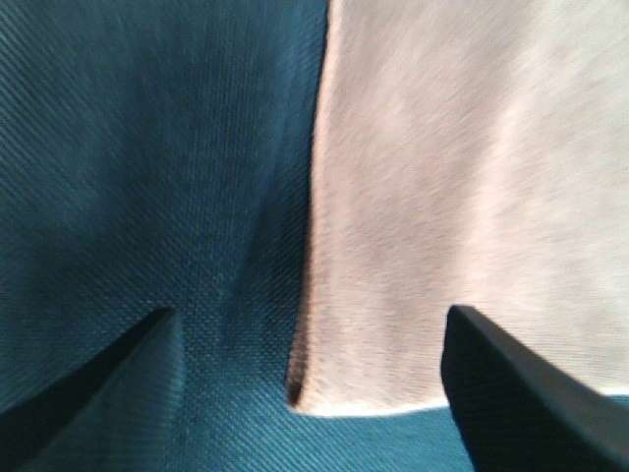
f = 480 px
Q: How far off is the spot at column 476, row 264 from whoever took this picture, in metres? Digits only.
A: 0.187
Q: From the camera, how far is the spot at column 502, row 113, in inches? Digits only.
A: 7.3
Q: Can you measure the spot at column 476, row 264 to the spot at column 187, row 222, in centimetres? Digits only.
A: 11.0
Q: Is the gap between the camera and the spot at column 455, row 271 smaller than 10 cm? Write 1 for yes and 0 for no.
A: 0
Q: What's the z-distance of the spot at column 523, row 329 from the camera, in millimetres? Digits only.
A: 199
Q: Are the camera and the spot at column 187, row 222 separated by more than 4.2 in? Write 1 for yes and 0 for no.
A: 1
